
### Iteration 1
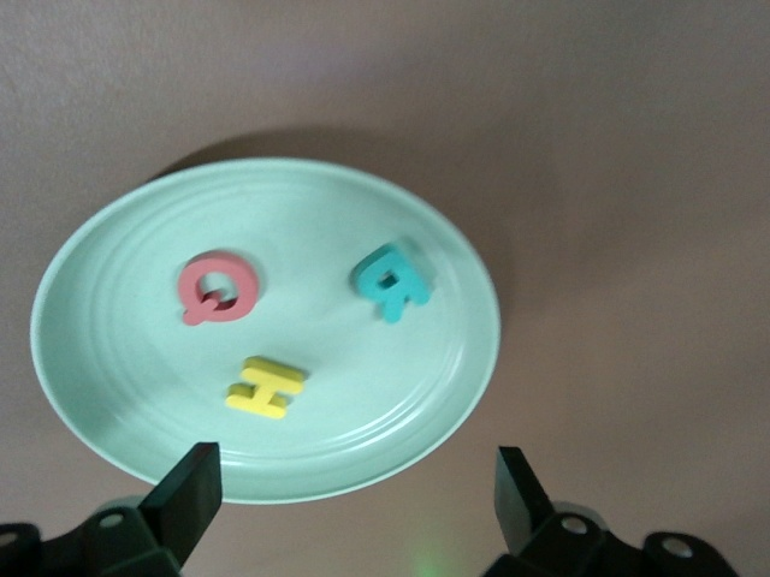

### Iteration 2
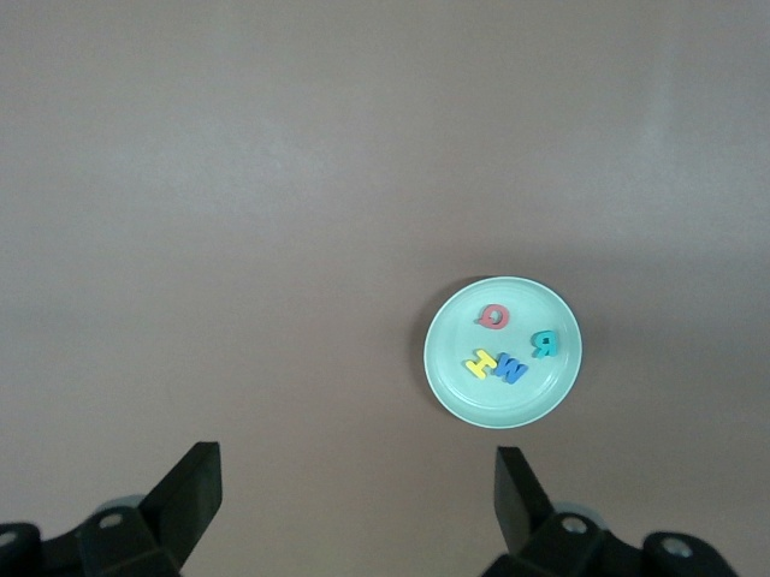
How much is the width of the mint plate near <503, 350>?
201 millimeters
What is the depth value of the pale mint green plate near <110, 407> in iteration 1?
222 millimeters
